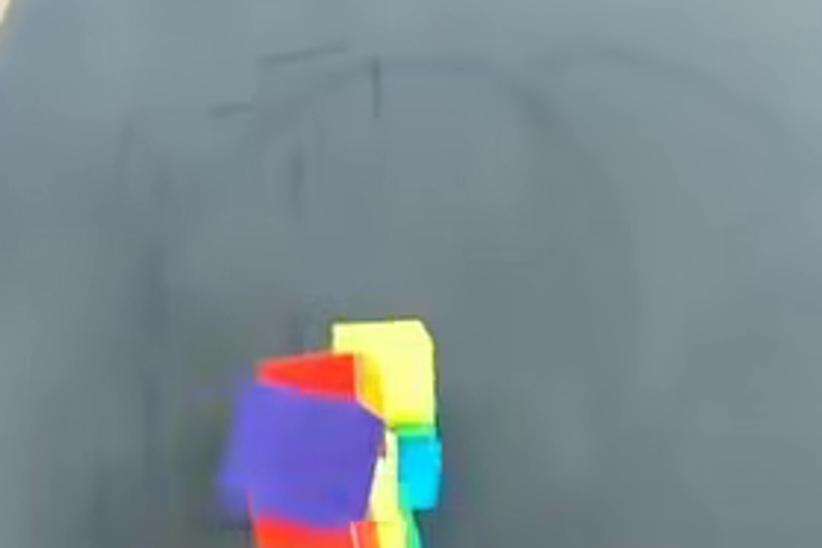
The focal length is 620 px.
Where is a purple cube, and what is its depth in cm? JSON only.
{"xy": [304, 452], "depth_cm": 13.9}
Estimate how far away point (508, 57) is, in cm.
31.7
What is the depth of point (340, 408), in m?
0.140
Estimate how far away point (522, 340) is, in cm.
28.3
